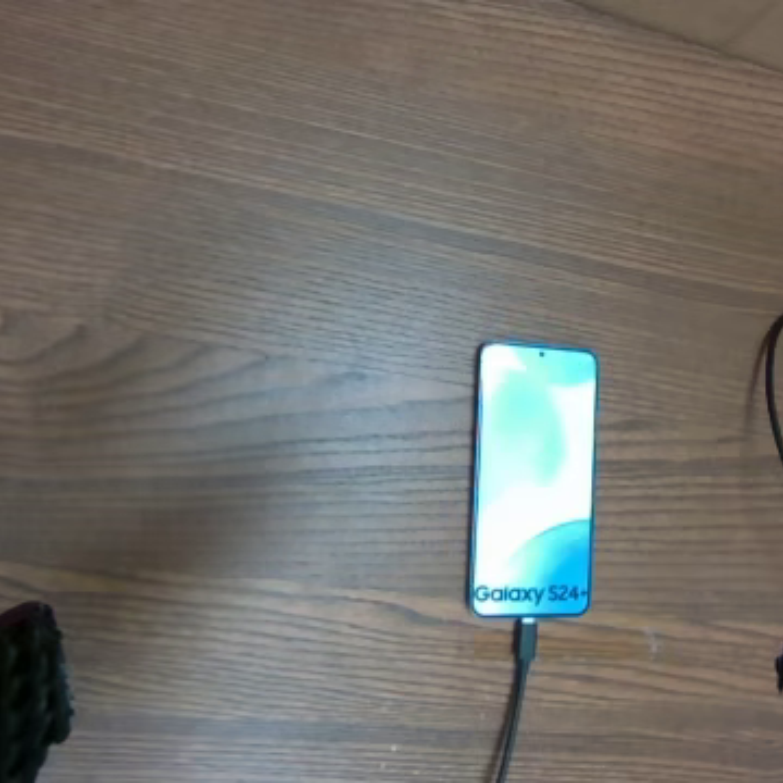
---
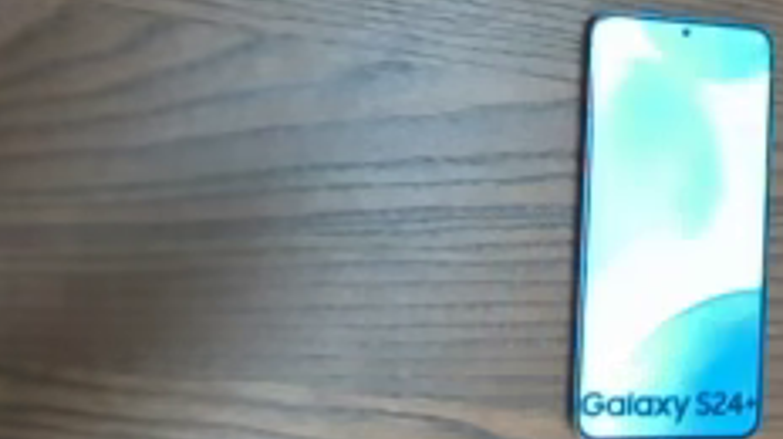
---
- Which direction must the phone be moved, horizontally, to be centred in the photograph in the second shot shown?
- Left.
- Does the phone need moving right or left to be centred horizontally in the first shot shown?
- Left.
